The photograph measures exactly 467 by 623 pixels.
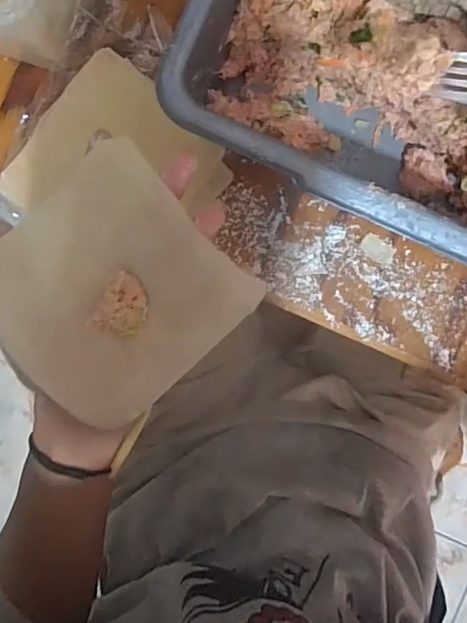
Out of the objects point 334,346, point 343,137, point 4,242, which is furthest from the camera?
point 334,346

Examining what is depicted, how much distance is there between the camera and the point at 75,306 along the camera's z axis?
0.28 metres

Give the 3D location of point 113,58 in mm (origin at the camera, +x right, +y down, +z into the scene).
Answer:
(-91, -192, 359)

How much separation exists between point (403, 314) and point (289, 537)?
0.625 feet

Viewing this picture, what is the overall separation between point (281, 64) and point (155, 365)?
0.755 ft

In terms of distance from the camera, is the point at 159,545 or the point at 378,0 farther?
the point at 159,545

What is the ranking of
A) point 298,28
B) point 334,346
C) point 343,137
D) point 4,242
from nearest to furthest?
point 4,242, point 298,28, point 343,137, point 334,346

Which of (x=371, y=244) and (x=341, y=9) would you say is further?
(x=371, y=244)

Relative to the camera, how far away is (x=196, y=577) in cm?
35.4

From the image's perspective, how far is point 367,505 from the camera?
1.459 feet

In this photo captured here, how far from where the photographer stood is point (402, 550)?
44.3cm

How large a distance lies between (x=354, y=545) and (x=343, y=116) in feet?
1.09

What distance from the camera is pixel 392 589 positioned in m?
0.42

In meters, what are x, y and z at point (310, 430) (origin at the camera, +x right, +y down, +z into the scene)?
(0.065, 0.096, 0.449)

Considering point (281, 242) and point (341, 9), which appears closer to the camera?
point (341, 9)

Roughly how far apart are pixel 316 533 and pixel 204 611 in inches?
4.94

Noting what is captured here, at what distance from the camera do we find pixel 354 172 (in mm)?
393

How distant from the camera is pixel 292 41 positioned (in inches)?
12.63

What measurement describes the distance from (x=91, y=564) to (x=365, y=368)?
10.83 inches

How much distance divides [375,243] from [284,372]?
170 mm

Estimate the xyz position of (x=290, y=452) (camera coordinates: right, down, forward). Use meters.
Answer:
(0.046, 0.111, 0.438)

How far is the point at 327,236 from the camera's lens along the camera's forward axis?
0.40 meters

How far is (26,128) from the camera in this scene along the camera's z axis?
37.9 cm
